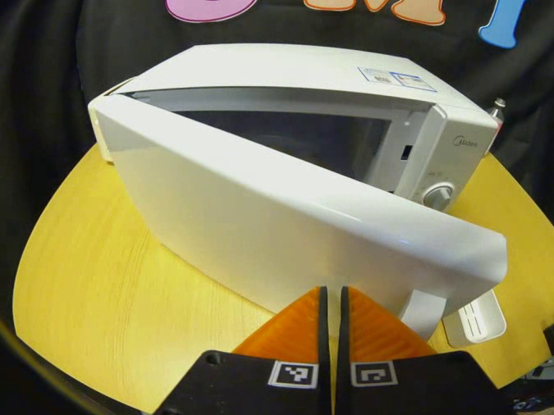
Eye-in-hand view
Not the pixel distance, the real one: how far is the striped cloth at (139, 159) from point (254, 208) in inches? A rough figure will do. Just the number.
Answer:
no striped cloth in view
I need the actual distance from the boxy white microwave at (302, 79) to point (357, 375), not the on-screen one. (Unit: inches) A rough figure will do. Just the number.
Answer:
10
Which lies at the greater depth: point (242, 240) or point (146, 35)?
Answer:
point (146, 35)
